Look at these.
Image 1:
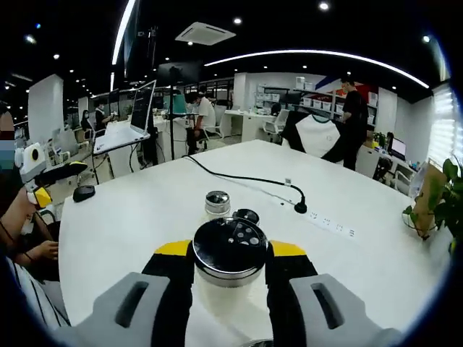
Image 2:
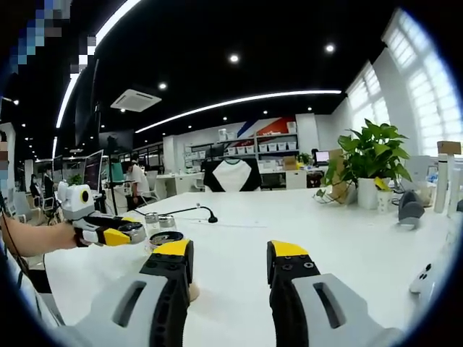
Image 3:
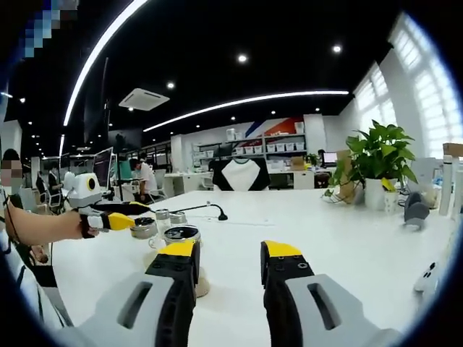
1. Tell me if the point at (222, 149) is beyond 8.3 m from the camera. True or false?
False
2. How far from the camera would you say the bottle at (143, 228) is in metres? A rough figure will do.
0.2 m
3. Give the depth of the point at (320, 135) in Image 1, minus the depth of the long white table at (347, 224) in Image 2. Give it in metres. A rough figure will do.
0.5 m
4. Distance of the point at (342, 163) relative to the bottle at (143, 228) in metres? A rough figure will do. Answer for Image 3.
0.7 m
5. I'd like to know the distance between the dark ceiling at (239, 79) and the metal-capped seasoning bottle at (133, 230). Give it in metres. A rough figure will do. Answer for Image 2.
3.5 m
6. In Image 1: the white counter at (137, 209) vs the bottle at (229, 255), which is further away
The white counter
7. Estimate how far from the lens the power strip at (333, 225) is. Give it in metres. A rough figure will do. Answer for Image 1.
0.3 m
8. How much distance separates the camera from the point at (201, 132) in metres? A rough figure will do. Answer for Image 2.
5.4 m
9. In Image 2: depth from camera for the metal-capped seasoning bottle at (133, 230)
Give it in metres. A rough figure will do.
0.2 m
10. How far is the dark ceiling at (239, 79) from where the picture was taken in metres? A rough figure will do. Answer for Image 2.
3.0 m
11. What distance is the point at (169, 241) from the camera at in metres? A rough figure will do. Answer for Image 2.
0.2 m
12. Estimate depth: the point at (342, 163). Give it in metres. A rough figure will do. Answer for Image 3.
0.5 m
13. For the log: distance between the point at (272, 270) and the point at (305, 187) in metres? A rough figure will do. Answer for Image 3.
2.8 m
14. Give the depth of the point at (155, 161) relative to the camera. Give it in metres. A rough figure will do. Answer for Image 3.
5.4 m
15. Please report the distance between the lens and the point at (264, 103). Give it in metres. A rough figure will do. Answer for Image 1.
5.2 m
